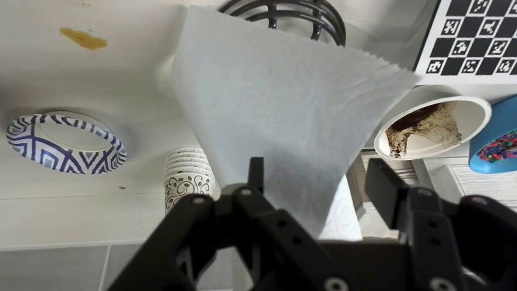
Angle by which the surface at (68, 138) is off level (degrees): 5°
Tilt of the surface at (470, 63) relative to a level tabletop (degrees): 16°
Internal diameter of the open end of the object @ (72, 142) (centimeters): 13.8 cm
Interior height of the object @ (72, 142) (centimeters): 3.5 cm
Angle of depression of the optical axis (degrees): 34°
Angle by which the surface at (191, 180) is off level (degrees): 82°
